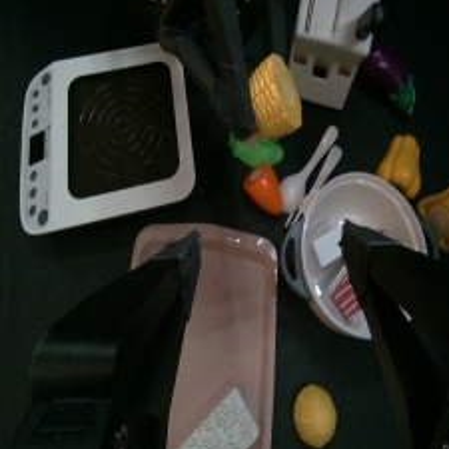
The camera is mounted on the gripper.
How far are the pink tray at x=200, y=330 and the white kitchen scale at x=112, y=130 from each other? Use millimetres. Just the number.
180
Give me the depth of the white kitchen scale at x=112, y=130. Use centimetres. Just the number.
33
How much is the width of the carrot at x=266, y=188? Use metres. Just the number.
0.03
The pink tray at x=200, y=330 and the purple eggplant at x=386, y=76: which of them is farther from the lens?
purple eggplant
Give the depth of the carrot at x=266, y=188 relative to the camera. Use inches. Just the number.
13
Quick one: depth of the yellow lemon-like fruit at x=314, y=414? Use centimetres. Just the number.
27
